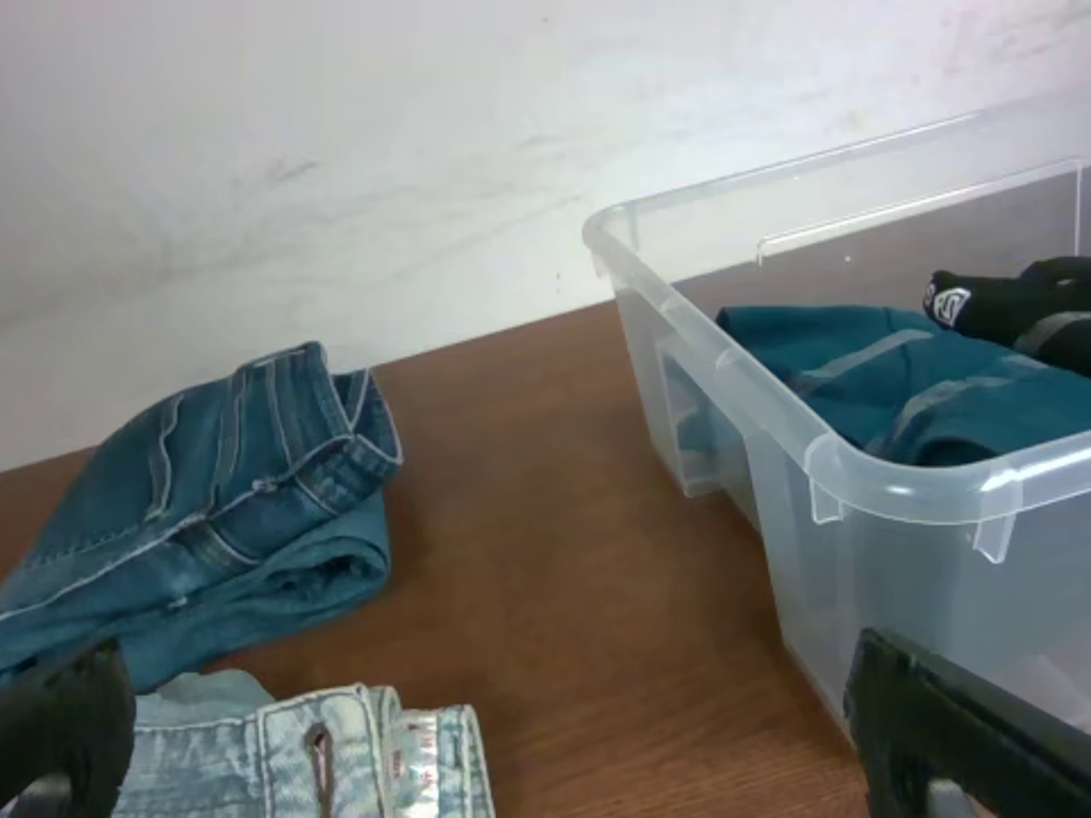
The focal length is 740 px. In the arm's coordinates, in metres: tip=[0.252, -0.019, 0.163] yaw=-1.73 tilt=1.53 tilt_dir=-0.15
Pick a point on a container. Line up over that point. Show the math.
Container: at (1030, 557)
Where the gripper would land: below the image
Offset right in the image ~ 0.121 m
Offset up in the image ~ 0.076 m
Image right, in the arm's axes = (cos(yaw), sin(yaw)) = (cos(-1.73), sin(-1.73)) = (-0.159, -0.987)
Image up, in the arm's axes = (-sin(yaw), cos(yaw)) = (0.987, -0.159)
Move = offset right * image right + offset up * image up = 0.121 * (-0.159, -0.987) + 0.076 * (0.987, -0.159) = (0.056, -0.132) m
New position = tip + move = (0.252, -0.019) + (0.056, -0.132) = (0.308, -0.151) m
Distance to move = sqrt(0.056**2 + (-0.132)**2) = 0.143 m
Lined up to begin with (within 0.02 m)? 0.143 >= 0.02, so no
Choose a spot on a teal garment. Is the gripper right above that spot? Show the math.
Teal garment: at (935, 398)
Where the gripper would land: below the image
Offset right in the image ~ 0.150 m
Offset up in the image ~ 0.178 m
Image right, in the arm's axes = (cos(yaw), sin(yaw)) = (cos(-1.73), sin(-1.73)) = (-0.159, -0.987)
Image up, in the arm's axes = (-sin(yaw), cos(yaw)) = (0.987, -0.159)
Move = offset right * image right + offset up * image up = 0.150 * (-0.159, -0.987) + 0.178 * (0.987, -0.159) = (0.152, -0.176) m
New position = tip + move = (0.252, -0.019) + (0.152, -0.176) = (0.404, -0.195) m
Distance to move = sqrt(0.152**2 + (-0.176)**2) = 0.233 m
Lined up (within 0.02 m)? 0.233 >= 0.02, so no
